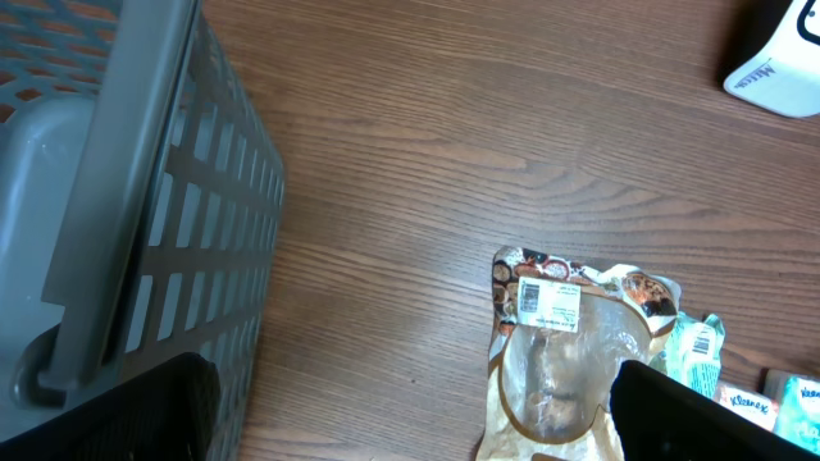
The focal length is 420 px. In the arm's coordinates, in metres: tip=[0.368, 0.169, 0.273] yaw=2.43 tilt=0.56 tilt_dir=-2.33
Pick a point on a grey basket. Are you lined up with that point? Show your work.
Grey basket: at (144, 179)
Where the gripper would land: (400, 301)
Error right in the image ≈ -0.065 m
Error up in the image ≈ 0.046 m
Image right, in the arm's axes = (cos(yaw), sin(yaw)) = (cos(2.43), sin(2.43)) = (-0.757, 0.653)
Image up, in the arm's axes = (-sin(yaw), cos(yaw)) = (-0.653, -0.757)
Move = error right × image right + error up × image up = -0.065 × (-0.757, 0.653) + 0.046 × (-0.653, -0.757) = (0.019, -0.077) m
Goal = tip + move = (0.368, 0.169) + (0.019, -0.077) = (0.387, 0.092) m
Length of the move = √(0.019² + (-0.077)²) = 0.079 m
Lined up (within 0.02 m)? 0.079 ≥ 0.02, so no
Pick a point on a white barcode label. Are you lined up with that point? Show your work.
White barcode label: at (547, 299)
Where the gripper would land: (400, 301)
Error right in the image ≈ 0.120 m
Error up in the image ≈ 0.005 m
Image right, in the arm's axes = (cos(yaw), sin(yaw)) = (cos(2.43), sin(2.43)) = (-0.757, 0.653)
Image up, in the arm's axes = (-sin(yaw), cos(yaw)) = (-0.653, -0.757)
Move = error right × image right + error up × image up = 0.120 × (-0.757, 0.653) + 0.005 × (-0.653, -0.757) = (-0.094, 0.075) m
Goal = tip + move = (0.368, 0.169) + (-0.094, 0.075) = (0.274, 0.244) m
Length of the move = √((-0.094)² + 0.075²) = 0.120 m
Lined up (within 0.02 m)? 0.120 ≥ 0.02, so no
